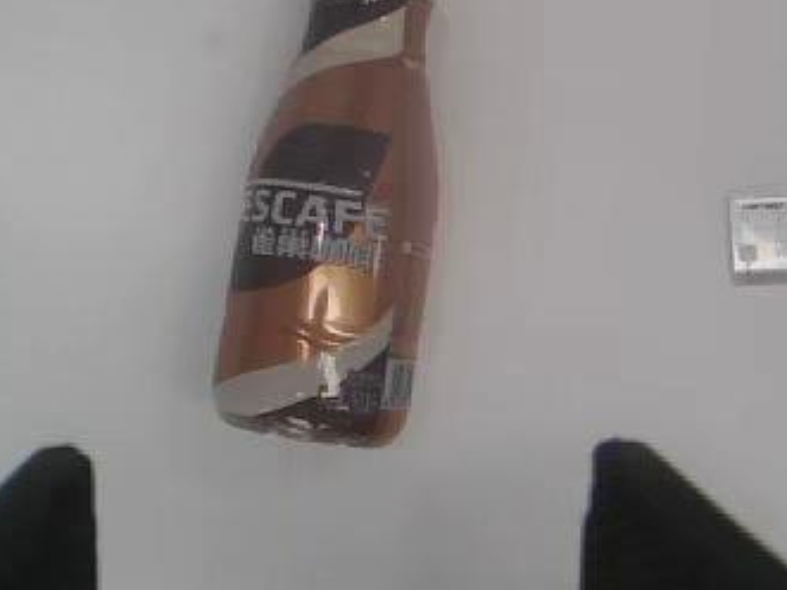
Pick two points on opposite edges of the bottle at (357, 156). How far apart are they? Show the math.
Physical span: about 5.0 cm
Edge pixels: (262, 142), (435, 169)
Span in pixels = sqrt((435 - 262)^2 + (169 - 142)^2) = 175 px
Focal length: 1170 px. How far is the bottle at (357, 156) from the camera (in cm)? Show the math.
Distance = focal length * physical span / span in pixels = 1170 * 5.0 / 175 = 33.4 cm
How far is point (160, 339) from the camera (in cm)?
36.9
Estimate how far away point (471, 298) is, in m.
0.37
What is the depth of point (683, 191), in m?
0.38
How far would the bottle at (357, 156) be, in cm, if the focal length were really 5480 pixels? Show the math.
Distance = focal length * physical span / span in pixels = 5480 * 5.0 / 175 = 156.6 cm
